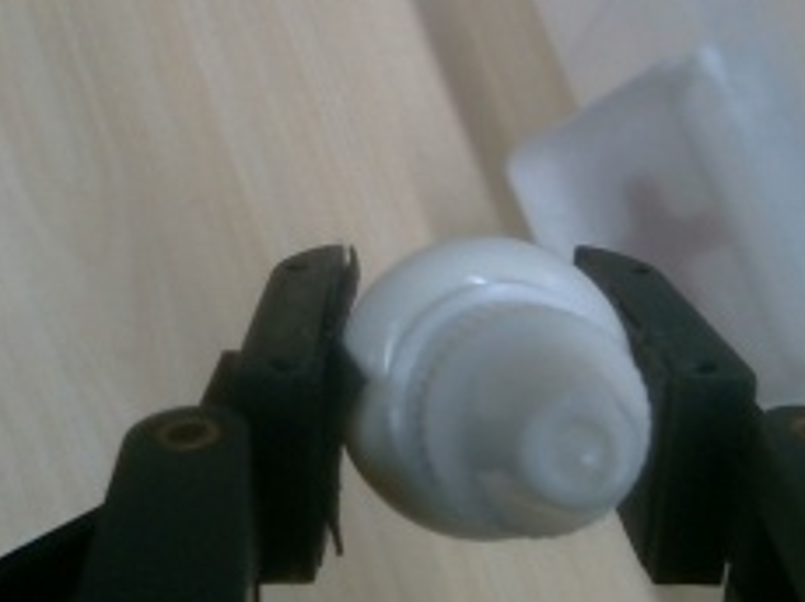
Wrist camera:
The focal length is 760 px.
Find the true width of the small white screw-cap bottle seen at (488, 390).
about 1.2 inches
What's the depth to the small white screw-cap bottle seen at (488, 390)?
about 2.8 inches
